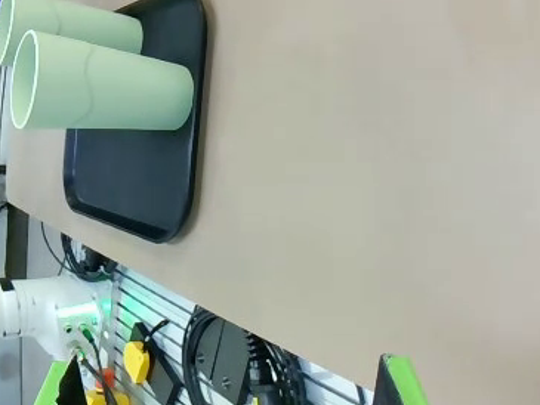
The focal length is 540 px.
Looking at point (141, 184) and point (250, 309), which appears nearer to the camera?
point (250, 309)

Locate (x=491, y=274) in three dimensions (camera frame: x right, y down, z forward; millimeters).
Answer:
(126, 39, 283)

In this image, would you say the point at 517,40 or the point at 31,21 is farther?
the point at 31,21

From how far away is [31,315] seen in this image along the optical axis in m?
0.912

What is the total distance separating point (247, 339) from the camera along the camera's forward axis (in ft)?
2.092

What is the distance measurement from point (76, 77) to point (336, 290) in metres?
0.268

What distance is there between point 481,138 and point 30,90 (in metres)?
0.381

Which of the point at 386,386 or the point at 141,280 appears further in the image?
the point at 141,280

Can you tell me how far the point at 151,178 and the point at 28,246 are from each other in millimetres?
4164

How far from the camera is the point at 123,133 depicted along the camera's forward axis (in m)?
0.616

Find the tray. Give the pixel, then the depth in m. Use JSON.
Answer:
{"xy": [133, 173], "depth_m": 0.593}

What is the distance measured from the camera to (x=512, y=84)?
10.79 inches

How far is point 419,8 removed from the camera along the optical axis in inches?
12.58

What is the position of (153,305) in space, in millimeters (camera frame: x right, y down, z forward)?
(-190, 168, 850)

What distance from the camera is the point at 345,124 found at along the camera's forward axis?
367 mm

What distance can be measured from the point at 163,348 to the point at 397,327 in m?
0.576

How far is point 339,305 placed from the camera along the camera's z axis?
0.368 metres

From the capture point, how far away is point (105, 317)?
955 millimetres
